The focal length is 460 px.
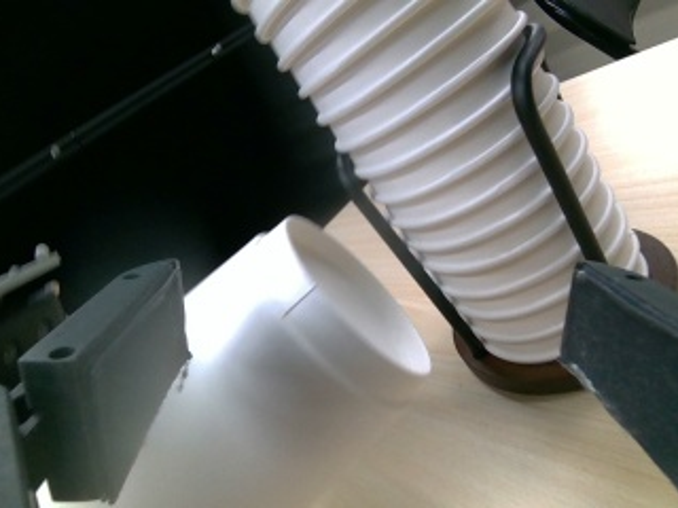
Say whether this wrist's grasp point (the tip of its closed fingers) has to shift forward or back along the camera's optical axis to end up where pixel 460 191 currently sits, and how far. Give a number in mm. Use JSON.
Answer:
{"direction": "forward", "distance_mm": 54}

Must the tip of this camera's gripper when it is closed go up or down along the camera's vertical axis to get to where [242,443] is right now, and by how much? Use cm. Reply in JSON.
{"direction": "down", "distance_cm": 3.9}

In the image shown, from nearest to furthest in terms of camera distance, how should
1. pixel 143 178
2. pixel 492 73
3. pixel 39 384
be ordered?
pixel 39 384 < pixel 492 73 < pixel 143 178

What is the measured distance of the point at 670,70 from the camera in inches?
14.52

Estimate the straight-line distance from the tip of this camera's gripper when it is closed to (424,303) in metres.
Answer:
0.212

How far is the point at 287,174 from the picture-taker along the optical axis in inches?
55.38

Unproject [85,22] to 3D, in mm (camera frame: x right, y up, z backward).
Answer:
(-628, 576, -1123)

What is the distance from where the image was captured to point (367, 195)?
0.193 meters

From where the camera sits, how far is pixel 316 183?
57.43 inches

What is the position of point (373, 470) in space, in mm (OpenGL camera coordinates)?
(17, -106, -225)

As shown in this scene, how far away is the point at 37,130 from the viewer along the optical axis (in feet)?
3.513

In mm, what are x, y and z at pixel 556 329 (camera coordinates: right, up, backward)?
(88, -30, -187)

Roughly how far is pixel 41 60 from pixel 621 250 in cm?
129.1

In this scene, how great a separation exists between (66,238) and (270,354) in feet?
3.892

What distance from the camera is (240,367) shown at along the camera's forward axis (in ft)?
0.350

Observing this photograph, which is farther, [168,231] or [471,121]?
[168,231]

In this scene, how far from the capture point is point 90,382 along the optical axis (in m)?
0.061

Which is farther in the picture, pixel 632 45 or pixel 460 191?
pixel 632 45

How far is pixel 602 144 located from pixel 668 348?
326 millimetres

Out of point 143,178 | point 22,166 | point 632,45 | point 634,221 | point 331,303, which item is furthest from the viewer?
point 143,178

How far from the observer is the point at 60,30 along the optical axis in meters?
1.090

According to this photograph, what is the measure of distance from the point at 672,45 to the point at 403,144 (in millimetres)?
386

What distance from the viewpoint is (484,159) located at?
0.521 ft

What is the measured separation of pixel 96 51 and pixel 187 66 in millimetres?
229

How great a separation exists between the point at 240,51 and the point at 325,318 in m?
1.417

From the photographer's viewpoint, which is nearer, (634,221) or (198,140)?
(634,221)

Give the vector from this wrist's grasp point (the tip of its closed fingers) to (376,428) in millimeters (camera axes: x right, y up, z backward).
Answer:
(2, -38, -4)
